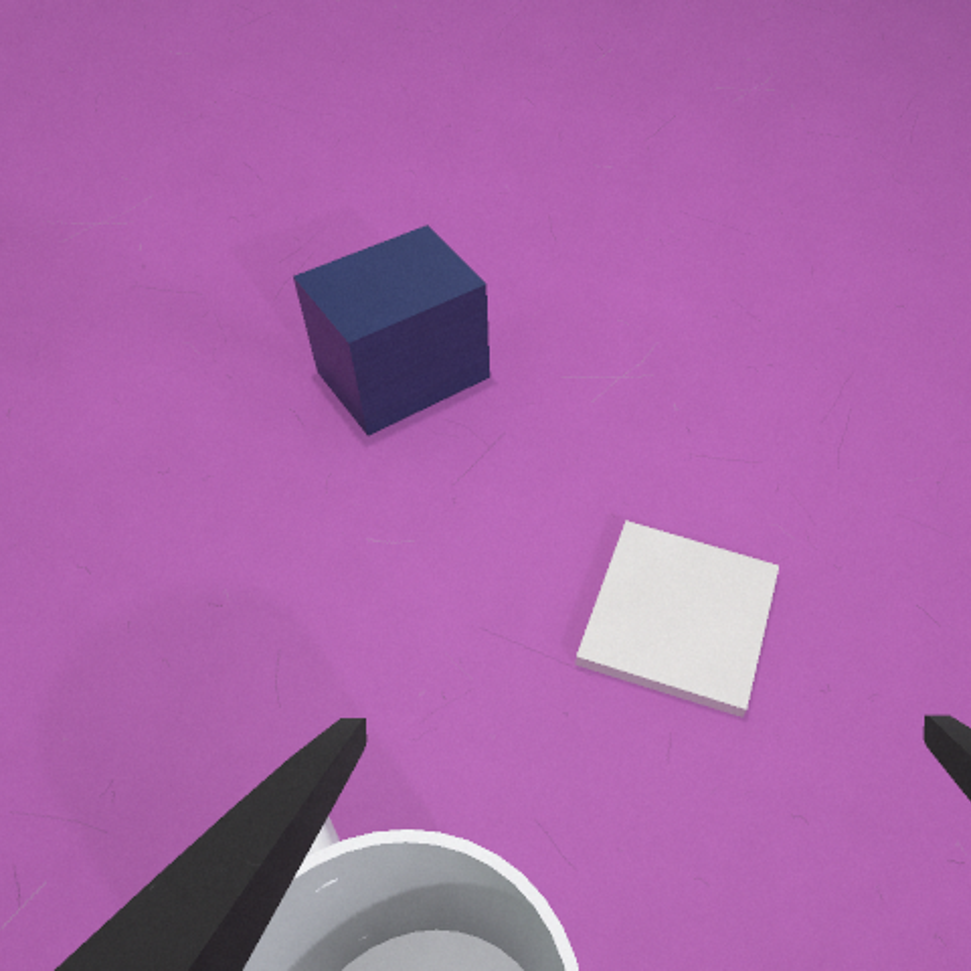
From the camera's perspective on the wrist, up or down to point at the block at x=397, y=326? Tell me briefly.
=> Needs to go up.
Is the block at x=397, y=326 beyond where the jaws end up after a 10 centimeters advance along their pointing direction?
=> Yes
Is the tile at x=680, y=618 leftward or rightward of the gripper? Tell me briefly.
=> Easy: right.
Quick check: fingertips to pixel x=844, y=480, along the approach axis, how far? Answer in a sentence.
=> It's 28.3 centimeters.
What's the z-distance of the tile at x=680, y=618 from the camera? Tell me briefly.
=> Roughly 38.0 centimeters from the viewpoint.
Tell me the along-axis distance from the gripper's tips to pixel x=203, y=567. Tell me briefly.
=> 22.9 centimeters or so.
